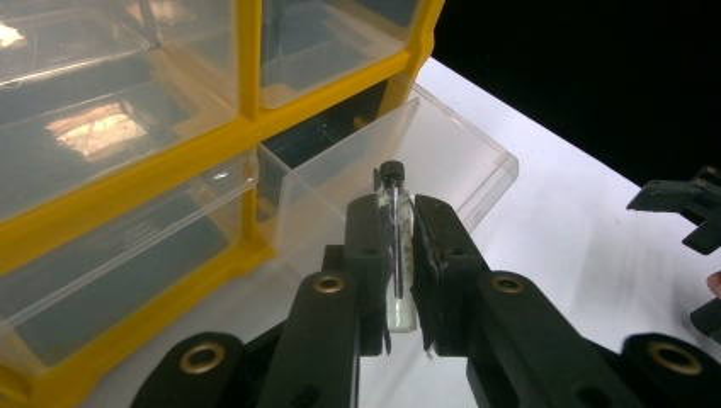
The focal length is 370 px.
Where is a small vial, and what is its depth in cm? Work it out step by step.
Pixel: (393, 198)
Opposite edges: (391, 161), (404, 333)
Size in the image = √((404 - 391)² + (333 - 161)²) = 172 px
Actual size ≈ 4.4 cm
Distance from the camera = focal length · actual size / size in the image = 370 · 4.4 / 172 = 9.5 cm
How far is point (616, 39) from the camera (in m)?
0.673
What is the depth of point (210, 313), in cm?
22.1
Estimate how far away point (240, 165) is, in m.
0.164
